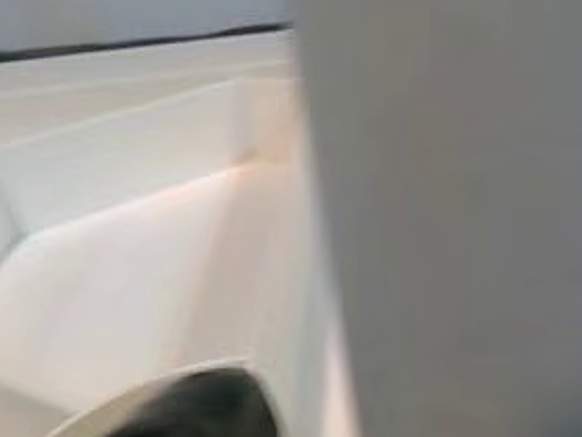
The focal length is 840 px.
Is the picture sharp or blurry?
The picture is quite blurry, with soft edges throughout.

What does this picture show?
It shows a blurry close-up of a white, tray-like or drawer-like space beside a large plain grey surface, with a dark rounded object at the bottom edge.

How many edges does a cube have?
A cube has twelve edges.

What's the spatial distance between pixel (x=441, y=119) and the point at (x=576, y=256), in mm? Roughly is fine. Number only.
12

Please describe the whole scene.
A pale, open, box-like space with a flat bottom and low walls fills the left side of the view. A plain grey surface covers the right side, and a dark rounded shape with a light rim pokes in at the bottom. A dark line runs across the top left, below a grey-blue area.

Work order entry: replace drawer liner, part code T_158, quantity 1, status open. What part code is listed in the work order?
T_158

